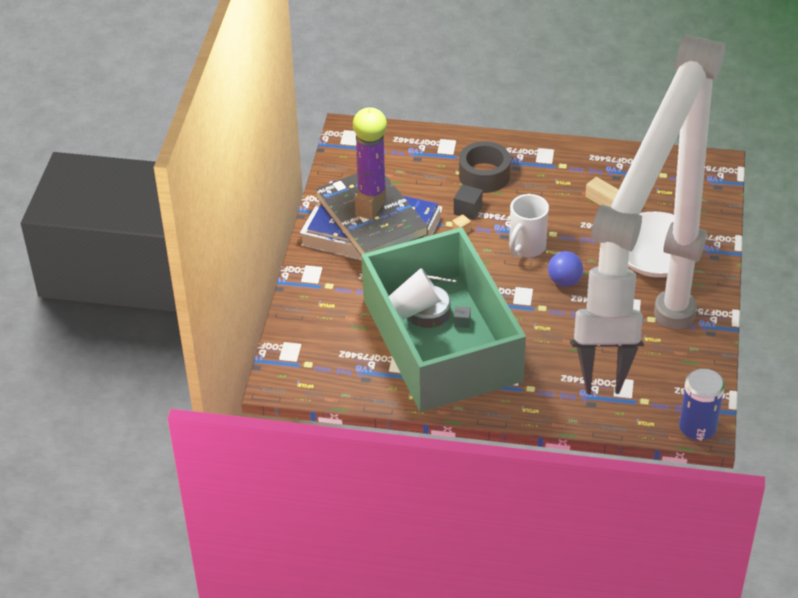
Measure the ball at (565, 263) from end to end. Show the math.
Actual span ≈ 6.4 cm
Opposite edges: (565, 251), (565, 286)
Span in pixels = 286 − 251 = 35 px
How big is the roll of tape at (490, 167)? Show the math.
Actual span ≈ 10.1 cm
Opposite edges: (459, 167), (510, 167)
Span in pixels = 510 − 459 = 51 px
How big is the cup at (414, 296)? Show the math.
Actual span ≈ 8.1 cm
Opposite edges: (395, 309), (432, 284)
Span in pixels = √((432 − 395)² + (309 − 284)²) = 45 px
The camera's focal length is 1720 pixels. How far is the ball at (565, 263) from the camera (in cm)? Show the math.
Distance from the camera = focal length × actual span ÷ span in pixels = 1720 × 6.4 ÷ 35 = 314.5 cm
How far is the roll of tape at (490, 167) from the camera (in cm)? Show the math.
Distance from the camera = focal length × actual span ÷ span in pixels = 1720 × 10.1 ÷ 51 = 340.6 cm
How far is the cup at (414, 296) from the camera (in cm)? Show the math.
Distance from the camera = focal length × actual span ÷ span in pixels = 1720 × 8.1 ÷ 45 = 309.6 cm
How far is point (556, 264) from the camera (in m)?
3.23
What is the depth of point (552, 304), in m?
3.24
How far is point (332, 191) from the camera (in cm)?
336.9
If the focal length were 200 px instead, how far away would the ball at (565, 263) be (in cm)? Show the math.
Distance from the camera = focal length × actual span ÷ span in pixels = 200 × 6.4 ÷ 35 = 36.6 cm
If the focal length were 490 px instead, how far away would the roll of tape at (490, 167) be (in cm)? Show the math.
Distance from the camera = focal length × actual span ÷ span in pixels = 490 × 10.1 ÷ 51 = 97.0 cm
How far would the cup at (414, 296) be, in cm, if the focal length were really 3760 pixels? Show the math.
Distance from the camera = focal length × actual span ÷ span in pixels = 3760 × 8.1 ÷ 45 = 676.8 cm
